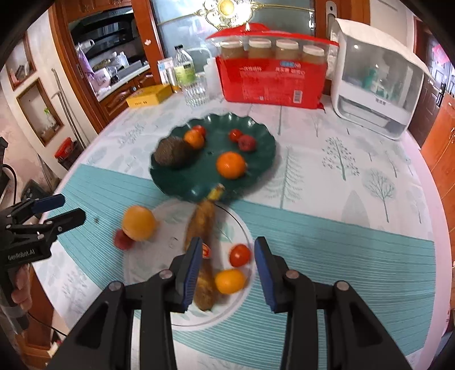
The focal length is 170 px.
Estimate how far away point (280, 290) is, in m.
0.070
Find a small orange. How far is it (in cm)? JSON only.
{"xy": [229, 281], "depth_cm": 17.8}
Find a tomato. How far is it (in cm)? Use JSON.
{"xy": [240, 255], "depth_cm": 19.8}
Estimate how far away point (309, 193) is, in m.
0.262
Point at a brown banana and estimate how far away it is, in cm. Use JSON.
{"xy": [203, 224], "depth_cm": 21.5}
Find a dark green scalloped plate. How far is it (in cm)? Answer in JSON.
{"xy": [256, 159], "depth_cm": 30.4}
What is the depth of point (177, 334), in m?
0.165
